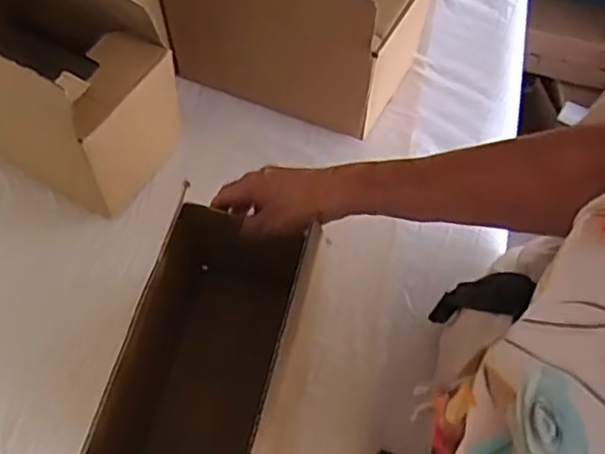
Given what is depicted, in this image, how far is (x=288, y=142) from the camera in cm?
76.3

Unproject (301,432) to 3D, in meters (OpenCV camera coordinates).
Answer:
(-0.003, 0.186, 0.644)

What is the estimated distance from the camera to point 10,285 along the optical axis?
2.287 ft

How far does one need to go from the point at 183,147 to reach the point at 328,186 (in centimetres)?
30.5

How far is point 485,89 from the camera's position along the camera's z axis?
2.686ft

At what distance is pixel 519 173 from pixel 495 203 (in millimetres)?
25

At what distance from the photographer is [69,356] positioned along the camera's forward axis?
0.673 metres

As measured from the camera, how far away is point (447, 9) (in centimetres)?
86.4

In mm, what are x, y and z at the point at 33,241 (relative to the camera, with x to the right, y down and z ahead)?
(-297, 16, 717)

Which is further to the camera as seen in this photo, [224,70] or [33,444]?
[224,70]

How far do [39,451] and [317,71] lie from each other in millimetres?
458

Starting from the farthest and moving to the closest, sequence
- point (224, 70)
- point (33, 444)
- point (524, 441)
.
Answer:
point (224, 70) → point (33, 444) → point (524, 441)

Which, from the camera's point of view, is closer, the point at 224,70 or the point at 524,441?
the point at 524,441

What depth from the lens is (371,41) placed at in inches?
24.24

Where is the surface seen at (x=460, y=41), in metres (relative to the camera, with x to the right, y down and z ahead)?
(0.195, -0.233, 0.842)

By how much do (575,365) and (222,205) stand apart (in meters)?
0.340

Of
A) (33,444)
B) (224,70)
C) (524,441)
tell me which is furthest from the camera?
(224,70)

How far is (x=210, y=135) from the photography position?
0.748 m

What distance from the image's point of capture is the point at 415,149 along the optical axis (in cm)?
77.7

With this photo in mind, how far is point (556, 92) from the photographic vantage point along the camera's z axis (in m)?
1.437

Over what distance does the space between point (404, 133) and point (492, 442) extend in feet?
1.695

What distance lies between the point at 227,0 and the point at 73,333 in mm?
371
